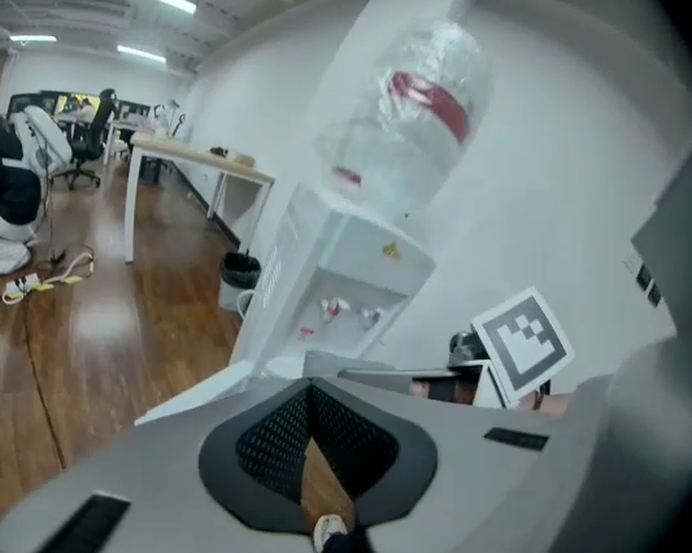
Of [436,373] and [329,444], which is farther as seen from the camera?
[436,373]

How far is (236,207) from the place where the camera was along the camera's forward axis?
1.44m

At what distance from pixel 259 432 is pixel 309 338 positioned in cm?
39.6

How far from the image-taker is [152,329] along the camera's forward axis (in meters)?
0.69

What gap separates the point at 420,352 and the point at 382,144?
3.063 feet

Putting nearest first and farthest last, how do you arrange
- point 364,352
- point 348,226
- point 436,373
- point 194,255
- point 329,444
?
point 329,444 → point 436,373 → point 348,226 → point 364,352 → point 194,255

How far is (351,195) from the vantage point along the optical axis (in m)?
0.37

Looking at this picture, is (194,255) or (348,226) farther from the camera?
(194,255)

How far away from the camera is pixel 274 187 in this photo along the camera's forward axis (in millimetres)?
1165

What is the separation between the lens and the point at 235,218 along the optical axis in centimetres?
146.4

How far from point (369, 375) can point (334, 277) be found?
0.21 m

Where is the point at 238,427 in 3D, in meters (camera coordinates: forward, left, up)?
(0.052, 0.036, -0.053)

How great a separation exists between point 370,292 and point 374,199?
7.46 inches

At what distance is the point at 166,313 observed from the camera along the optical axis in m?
0.81

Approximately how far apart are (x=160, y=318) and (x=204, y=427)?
3.870 ft

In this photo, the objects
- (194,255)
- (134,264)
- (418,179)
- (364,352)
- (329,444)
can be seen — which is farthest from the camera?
(194,255)

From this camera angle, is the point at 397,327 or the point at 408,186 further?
the point at 397,327

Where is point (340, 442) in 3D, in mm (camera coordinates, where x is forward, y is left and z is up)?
(75, 0, -76)

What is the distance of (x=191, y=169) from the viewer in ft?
6.73

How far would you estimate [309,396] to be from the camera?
0.09 m

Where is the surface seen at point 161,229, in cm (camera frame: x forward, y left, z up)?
(126.5, 161.1, 43.5)

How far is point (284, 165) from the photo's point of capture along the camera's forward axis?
3.622ft

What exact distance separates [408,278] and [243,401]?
1.275ft
